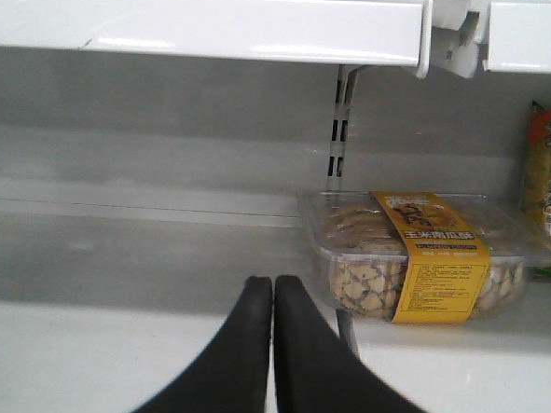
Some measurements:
Is it more than 0.1 m from the camera to the spot at pixel 207,47? (yes/no) -> Yes
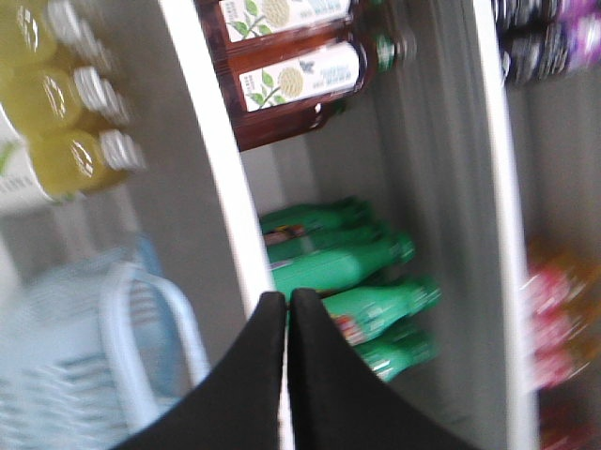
Is it more than 0.7 m from the camera to the spot at pixel 49,404? (yes/no) -> No
